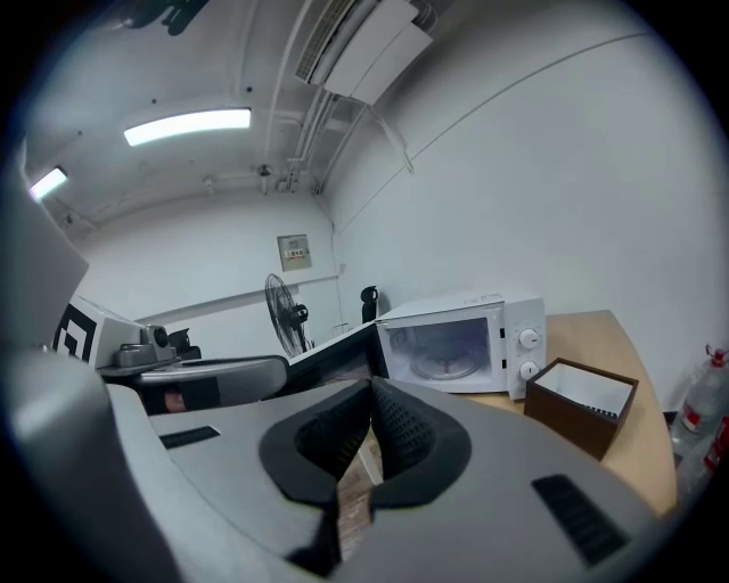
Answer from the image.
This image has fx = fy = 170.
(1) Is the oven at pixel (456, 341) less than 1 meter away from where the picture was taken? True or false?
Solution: True
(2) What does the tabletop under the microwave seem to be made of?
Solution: It seems to be made of light-coloured wood.
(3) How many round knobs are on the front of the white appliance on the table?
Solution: There are two round knobs.
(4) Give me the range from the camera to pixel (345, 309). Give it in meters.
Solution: About 3.07 meters from the camera.
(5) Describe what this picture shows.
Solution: A fisheye view past a gripper's dark jaws shows an open white microwave and a brown box on a wooden table, with a fan, plastic bottles and white walls around them.
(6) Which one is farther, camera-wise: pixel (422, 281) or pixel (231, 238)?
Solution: Pixel (231, 238) is further.
